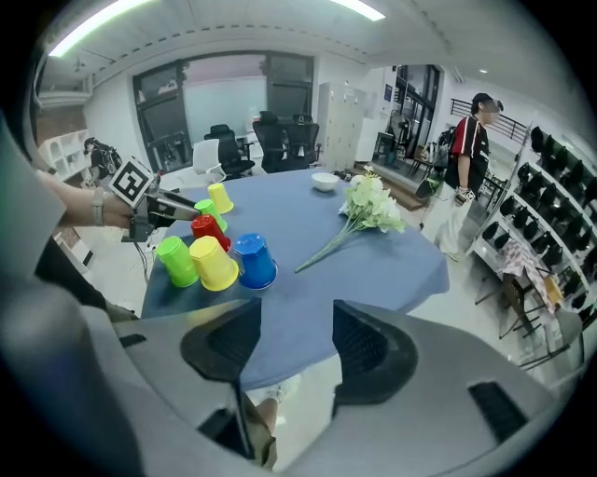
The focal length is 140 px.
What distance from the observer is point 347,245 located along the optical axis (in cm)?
31.1

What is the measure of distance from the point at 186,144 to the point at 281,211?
329.2 centimetres

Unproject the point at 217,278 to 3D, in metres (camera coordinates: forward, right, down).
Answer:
(0.209, -0.132, 0.074)

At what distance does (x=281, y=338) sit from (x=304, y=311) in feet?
0.176

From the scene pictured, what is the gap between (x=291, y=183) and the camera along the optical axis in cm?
56.5

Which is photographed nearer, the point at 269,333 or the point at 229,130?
the point at 269,333

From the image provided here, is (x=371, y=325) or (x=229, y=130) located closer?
(x=371, y=325)

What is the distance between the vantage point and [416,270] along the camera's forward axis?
0.254 metres

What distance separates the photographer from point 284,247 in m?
0.304

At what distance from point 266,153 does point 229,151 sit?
0.883m

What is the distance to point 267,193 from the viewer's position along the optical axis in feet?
1.639

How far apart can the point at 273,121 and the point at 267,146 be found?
0.401 metres

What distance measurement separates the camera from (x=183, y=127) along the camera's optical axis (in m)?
1.890

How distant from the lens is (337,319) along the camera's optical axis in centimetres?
8.4

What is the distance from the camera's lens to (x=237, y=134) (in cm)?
241.5

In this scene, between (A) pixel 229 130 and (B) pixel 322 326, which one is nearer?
(B) pixel 322 326

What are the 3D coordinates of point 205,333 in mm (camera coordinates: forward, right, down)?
(45, -38, 42)

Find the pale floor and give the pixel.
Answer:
(307, 392)
